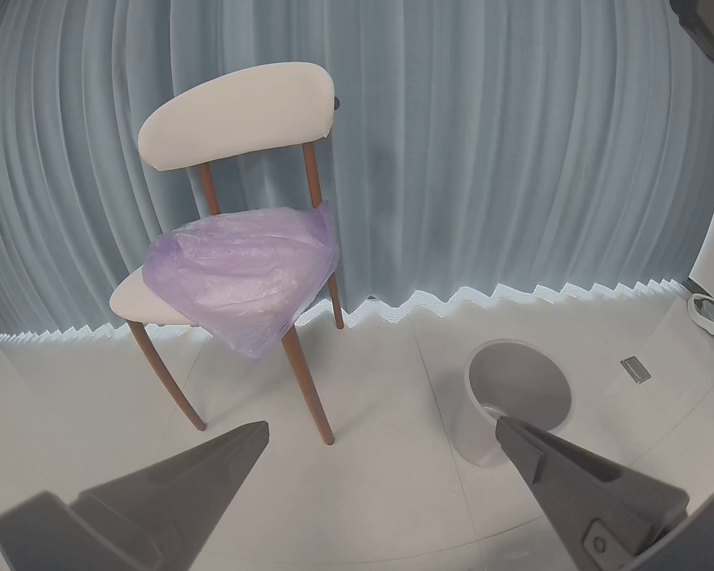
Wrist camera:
(1) How far into the scene is the surface at (354, 93), counting from the camera?
Solution: 0.576 meters
(2) What's the length of the vector from the surface at (393, 445) to the surface at (567, 283)?
Solution: 1.164 meters
(3) Of the surface at (385, 333) and the surface at (554, 399), which lies nearer to the camera?
Solution: the surface at (554, 399)
(4) Looking at this photo, what's the depth of the surface at (567, 283)?
Solution: 0.988 meters
